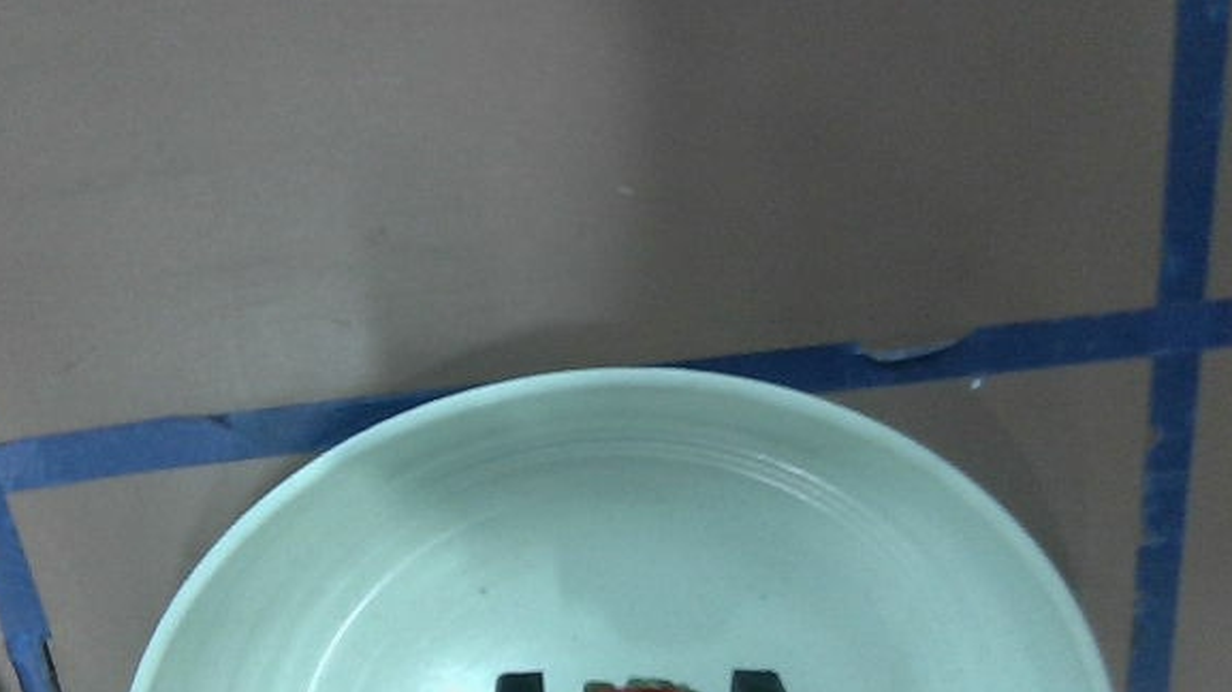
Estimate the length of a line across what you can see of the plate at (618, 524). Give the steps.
True span ≈ 16.7 cm
Edge pixels: (147, 651), (1065, 583)
Span in the image = √((1065 − 147)² + (651 − 583)²) = 921 px
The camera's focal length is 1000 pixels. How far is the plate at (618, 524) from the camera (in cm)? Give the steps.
Depth = focal length × true span ÷ span in the image = 1000 × 16.7 ÷ 921 = 18.1 cm
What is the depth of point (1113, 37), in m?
0.177
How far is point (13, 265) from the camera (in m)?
0.184
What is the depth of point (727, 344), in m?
0.193
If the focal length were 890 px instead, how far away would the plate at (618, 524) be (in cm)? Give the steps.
Depth = focal length × true span ÷ span in the image = 890 × 16.7 ÷ 921 = 16.1 cm
